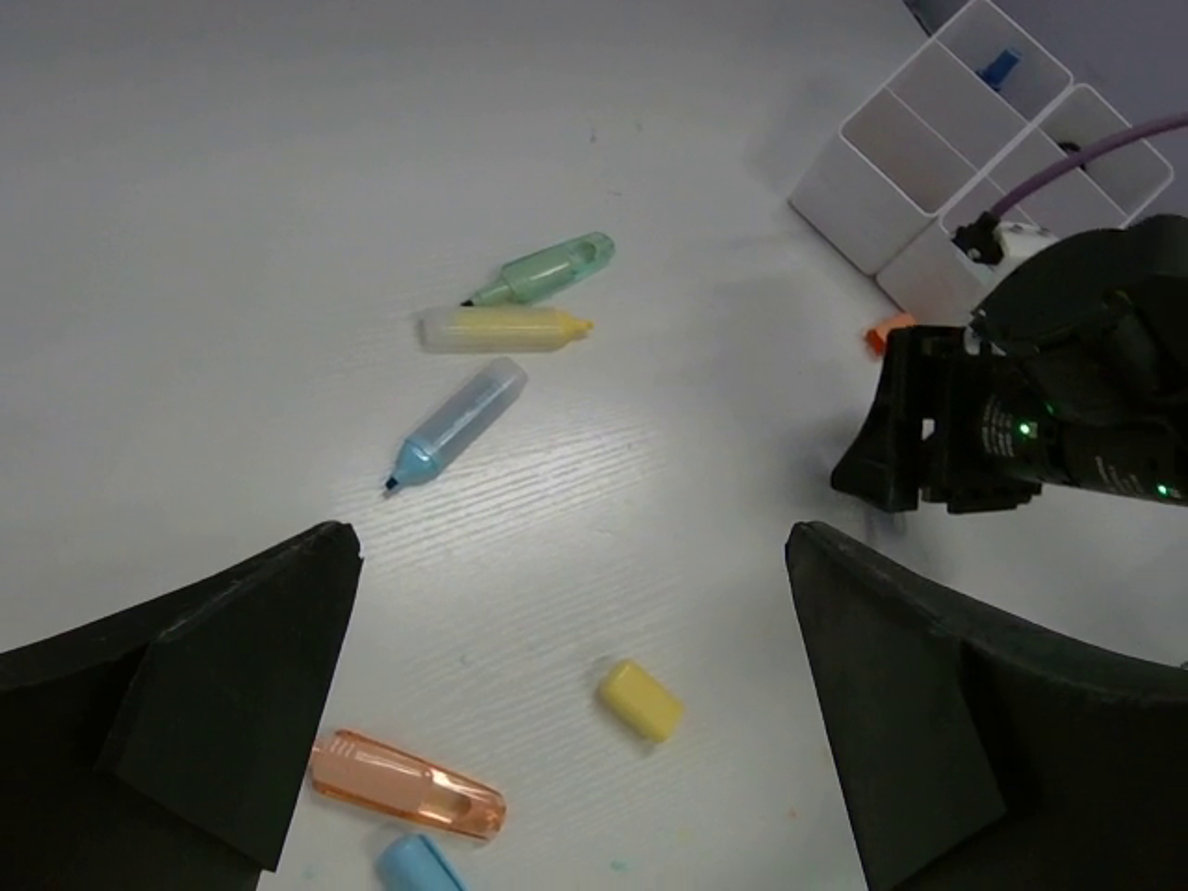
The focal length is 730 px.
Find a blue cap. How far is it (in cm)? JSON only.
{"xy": [414, 864], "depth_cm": 30.3}
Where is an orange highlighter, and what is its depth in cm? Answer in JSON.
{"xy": [357, 769], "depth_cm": 30.5}
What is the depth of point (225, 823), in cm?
9.9
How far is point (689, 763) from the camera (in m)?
0.368
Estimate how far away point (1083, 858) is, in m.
0.064
